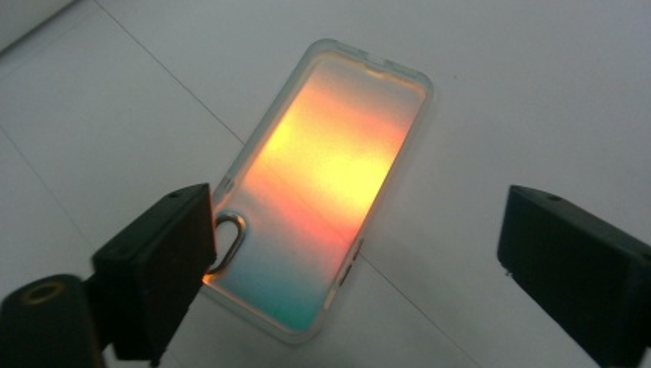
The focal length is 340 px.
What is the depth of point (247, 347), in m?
0.150
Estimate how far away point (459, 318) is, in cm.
14.8
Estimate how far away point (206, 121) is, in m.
0.187
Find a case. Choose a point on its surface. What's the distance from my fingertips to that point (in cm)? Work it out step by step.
Where the fingertips would meet: at (351, 203), depth ≈ 11.2 cm
Case: at (330, 170), depth ≈ 17.3 cm
Forward = object depth - fingertip depth = 17.3 - 11.2 = 6.1 cm
Right of the fingertips ≈ -0.6 cm
Down from the fingertips ≈ -1.3 cm
Straight-line distance = √(forward² + right² + down²) = √(6.1² + (-0.6)² + (-1.3)²) = 6.3 cm
